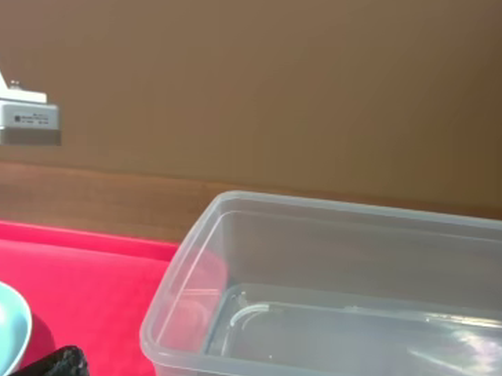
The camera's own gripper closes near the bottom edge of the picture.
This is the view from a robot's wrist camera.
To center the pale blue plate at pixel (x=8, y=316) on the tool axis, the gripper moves 220 millimeters left and 141 millimeters down.
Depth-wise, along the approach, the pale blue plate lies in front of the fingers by 192 millimeters.
